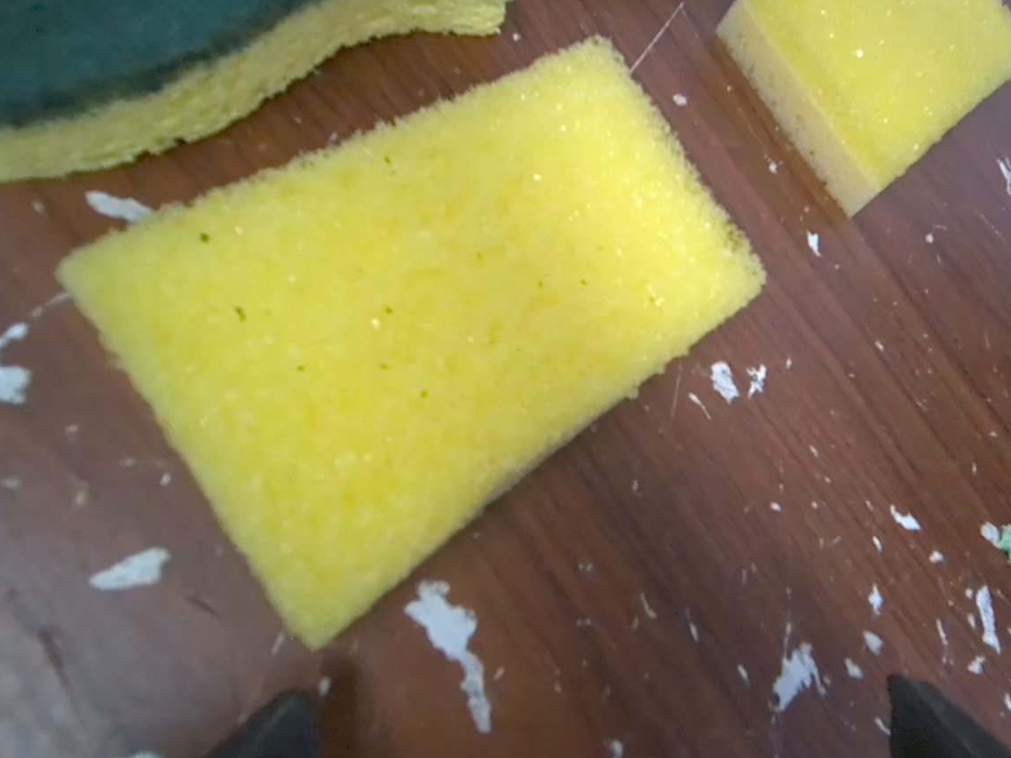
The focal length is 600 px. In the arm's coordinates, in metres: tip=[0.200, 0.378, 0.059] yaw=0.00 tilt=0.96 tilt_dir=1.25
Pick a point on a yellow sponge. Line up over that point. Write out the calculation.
Yellow sponge: pixel (406, 326)
Going straight down, the gripper lands at: (534, 710)
Gap right in the picture ~ -0.034 m
Gap up in the picture ~ 0.061 m
Picture right, in the arm's axes = (cos(yaw), sin(yaw)) = (cos(0.00), sin(0.00)) = (1.000, 0.000)
Picture up, in the arm's axes = (-sin(yaw), cos(yaw)) = (0.000, 1.000)
Move = gap right * picture right + gap up * picture up = -0.034 * (1.000, 0.000) + 0.061 * (0.000, 1.000) = (-0.034, 0.061) m
New position = tip + move = (0.200, 0.378) + (-0.034, 0.061) = (0.166, 0.439) m
Distance to move = sqrt((-0.034)**2 + 0.061**2) = 0.070 m
Lined up already (within 0.02 m)? 0.070 >= 0.02, so no
